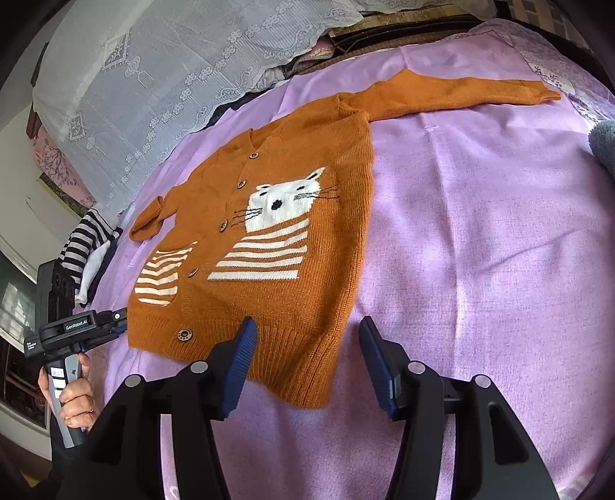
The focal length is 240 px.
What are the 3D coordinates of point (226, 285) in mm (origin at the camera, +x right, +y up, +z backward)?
(-58, -17, -159)

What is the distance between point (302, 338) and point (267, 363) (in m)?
0.03

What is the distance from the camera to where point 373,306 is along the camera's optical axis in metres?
0.12

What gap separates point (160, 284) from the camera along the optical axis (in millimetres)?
213

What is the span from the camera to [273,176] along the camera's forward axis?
0.756 ft

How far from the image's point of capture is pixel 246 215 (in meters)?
0.21

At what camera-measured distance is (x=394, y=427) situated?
0.266ft

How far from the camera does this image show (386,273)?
12.6 cm

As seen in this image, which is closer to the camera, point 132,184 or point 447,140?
point 447,140

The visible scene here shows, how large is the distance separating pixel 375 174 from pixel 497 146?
11.1 cm

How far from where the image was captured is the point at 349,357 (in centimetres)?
11.1

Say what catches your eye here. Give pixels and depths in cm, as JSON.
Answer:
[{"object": "purple sheet", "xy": [481, 250], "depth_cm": 10.2}, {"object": "small orange cardigan", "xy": [308, 246], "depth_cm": 15.1}]

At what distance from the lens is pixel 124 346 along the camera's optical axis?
0.23 m

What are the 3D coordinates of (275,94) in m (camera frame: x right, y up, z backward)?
(-0.079, 0.389, -0.449)

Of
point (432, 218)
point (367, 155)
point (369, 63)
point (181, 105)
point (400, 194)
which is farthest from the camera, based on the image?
point (181, 105)

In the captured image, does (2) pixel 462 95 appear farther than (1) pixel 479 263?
Yes

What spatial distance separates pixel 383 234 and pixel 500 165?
0.356 feet

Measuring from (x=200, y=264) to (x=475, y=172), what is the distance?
0.23 meters
